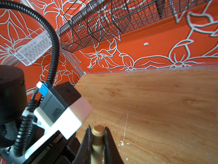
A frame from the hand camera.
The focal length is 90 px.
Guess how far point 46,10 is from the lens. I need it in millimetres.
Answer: Approximately 542 mm.
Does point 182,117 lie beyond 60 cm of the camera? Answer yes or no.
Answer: No.
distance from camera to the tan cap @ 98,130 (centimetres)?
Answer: Approximately 8.5 cm.
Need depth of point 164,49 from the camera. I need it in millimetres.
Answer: Approximately 458 mm.
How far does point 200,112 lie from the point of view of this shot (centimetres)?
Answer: Approximately 32.7 cm.
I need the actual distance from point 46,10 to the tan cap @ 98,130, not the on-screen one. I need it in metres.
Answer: Approximately 0.770 m.
